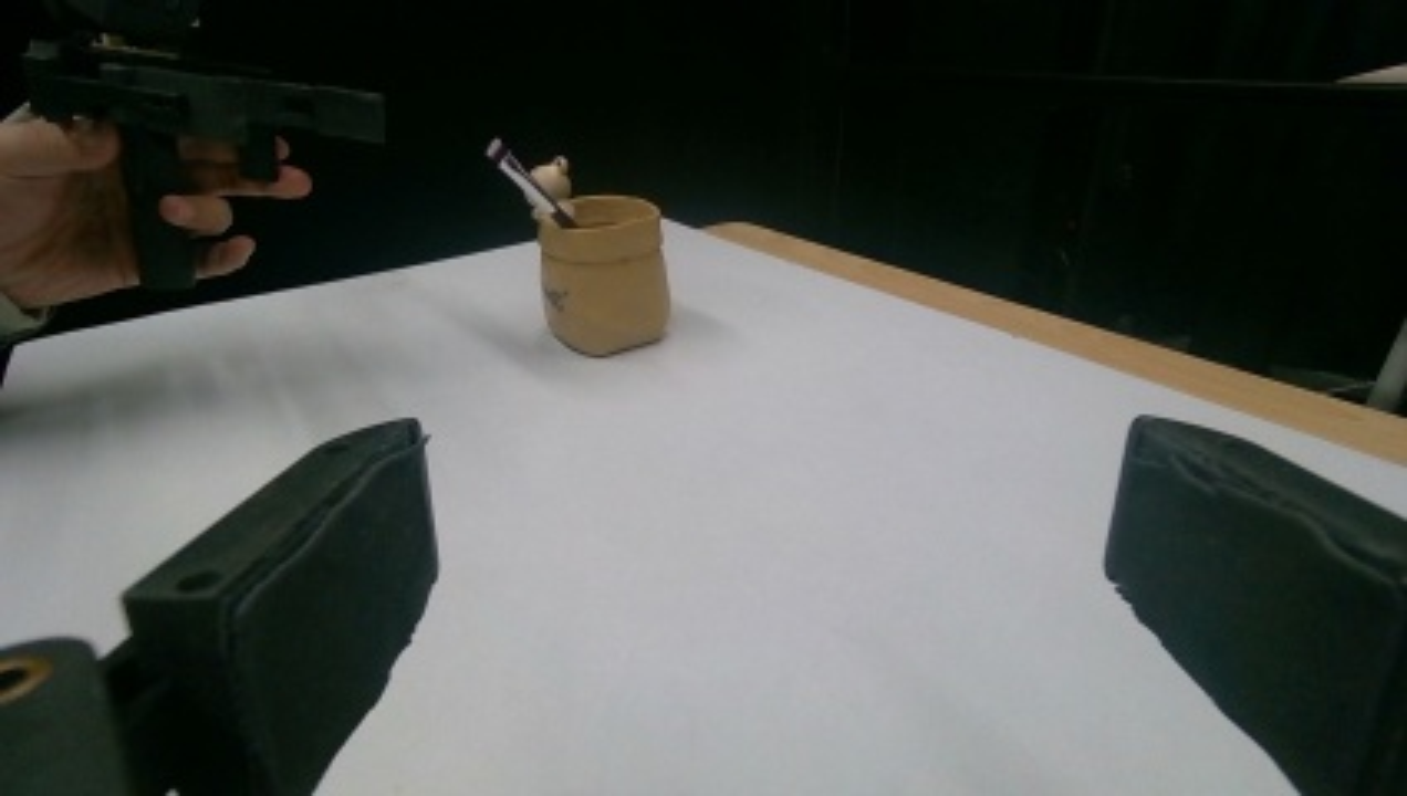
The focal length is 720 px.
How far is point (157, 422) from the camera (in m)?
0.366
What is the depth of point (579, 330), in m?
0.420
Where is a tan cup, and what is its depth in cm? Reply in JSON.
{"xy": [602, 257], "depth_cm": 39.8}
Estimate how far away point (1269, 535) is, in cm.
6.6
